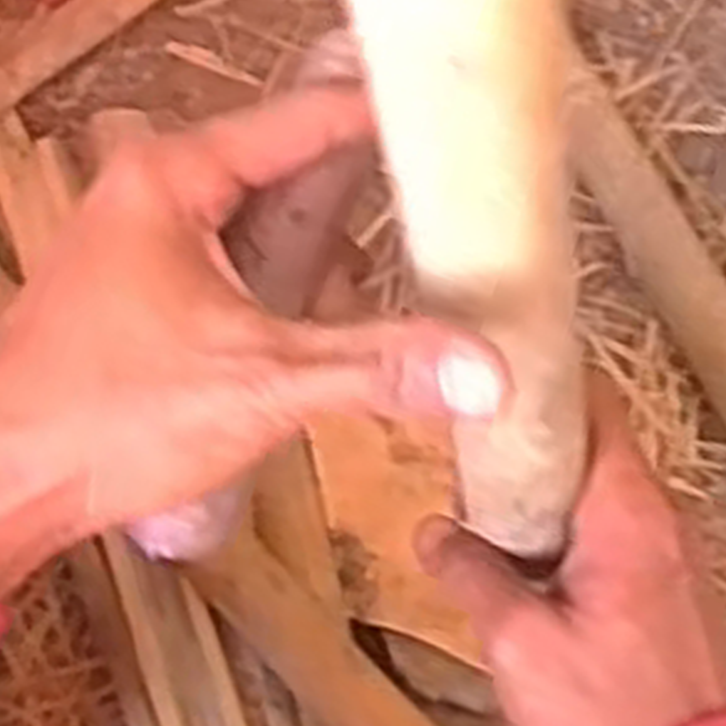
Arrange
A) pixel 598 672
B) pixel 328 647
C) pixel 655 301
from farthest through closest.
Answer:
pixel 655 301, pixel 328 647, pixel 598 672

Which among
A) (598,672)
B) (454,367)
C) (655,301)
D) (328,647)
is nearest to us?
(454,367)

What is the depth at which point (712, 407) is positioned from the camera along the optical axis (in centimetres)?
85.1

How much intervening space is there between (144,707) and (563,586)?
1.216 feet

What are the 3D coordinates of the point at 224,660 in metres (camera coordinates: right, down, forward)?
(-0.068, 0.145, 0.762)

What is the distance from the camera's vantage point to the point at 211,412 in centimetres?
31.4

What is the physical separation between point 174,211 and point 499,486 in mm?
133

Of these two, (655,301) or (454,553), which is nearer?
(454,553)

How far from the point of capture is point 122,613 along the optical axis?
76.1 cm

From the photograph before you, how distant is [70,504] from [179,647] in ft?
1.503

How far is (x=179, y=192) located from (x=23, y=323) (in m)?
0.044

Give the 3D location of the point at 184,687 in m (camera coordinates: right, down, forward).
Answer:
(-0.087, 0.157, 0.753)

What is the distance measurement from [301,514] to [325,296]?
1.406ft

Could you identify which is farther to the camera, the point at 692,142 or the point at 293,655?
the point at 692,142

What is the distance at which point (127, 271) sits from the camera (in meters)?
0.325

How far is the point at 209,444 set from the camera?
31.6cm

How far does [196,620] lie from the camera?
766mm

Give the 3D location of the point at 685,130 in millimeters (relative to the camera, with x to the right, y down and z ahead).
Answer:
(189, -138, 922)

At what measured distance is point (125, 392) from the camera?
31.4cm

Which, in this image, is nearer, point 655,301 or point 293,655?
point 293,655

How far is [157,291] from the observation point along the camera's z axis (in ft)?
1.060

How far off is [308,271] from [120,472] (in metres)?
0.073

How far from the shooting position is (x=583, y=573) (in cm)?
43.4
